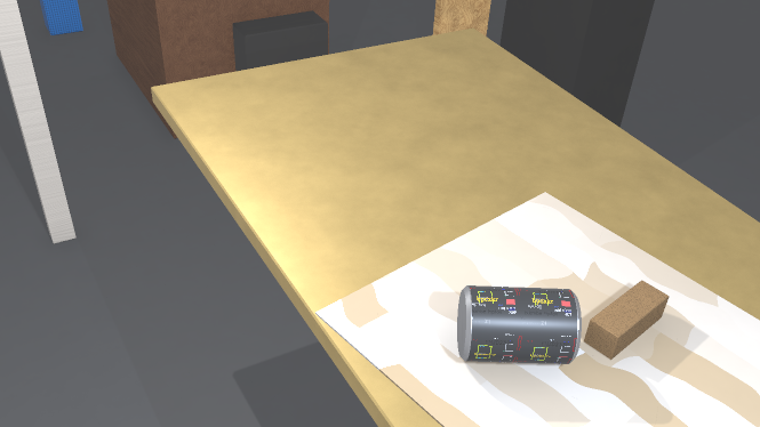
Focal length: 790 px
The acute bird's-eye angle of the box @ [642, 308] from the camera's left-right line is 43 degrees.
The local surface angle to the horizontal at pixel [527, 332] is 58 degrees.
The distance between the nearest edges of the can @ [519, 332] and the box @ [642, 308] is 2.3 centimeters.
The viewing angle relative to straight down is 54 degrees.
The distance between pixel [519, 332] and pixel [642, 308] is 15.8 centimeters.
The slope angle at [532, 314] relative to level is 30 degrees.
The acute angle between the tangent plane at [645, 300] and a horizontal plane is 0 degrees.
